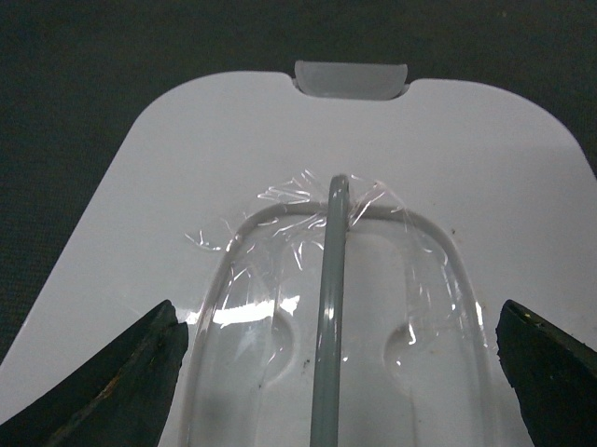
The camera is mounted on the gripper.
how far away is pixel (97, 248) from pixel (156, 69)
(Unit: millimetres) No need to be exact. 151
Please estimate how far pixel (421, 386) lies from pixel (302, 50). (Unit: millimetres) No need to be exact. 225
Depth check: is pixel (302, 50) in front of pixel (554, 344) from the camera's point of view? no
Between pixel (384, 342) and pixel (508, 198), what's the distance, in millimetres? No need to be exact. 87
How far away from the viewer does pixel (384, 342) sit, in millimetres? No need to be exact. 128
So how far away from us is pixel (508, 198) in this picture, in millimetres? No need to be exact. 161
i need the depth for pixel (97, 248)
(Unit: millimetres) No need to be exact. 151
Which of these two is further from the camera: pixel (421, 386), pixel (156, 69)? pixel (156, 69)
